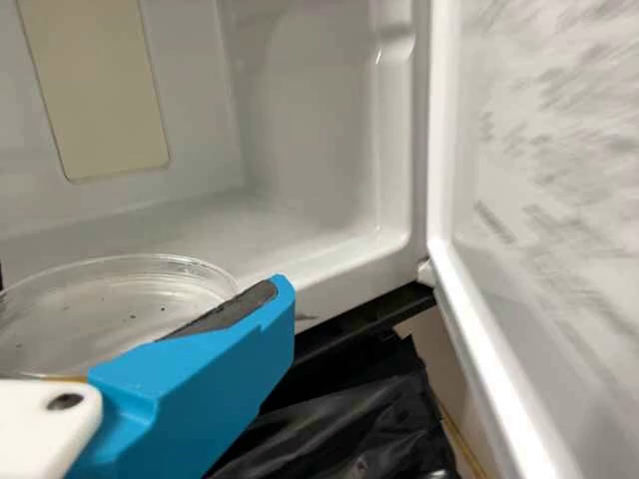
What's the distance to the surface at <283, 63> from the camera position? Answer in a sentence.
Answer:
I'd say 37.1 centimetres.
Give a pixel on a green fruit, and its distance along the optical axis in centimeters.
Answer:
The camera can't see the green fruit from here.
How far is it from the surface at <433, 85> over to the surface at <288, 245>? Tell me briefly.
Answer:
Roughly 15.1 centimetres.
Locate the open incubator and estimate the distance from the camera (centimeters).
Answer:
<309, 89>, 35.6 centimetres
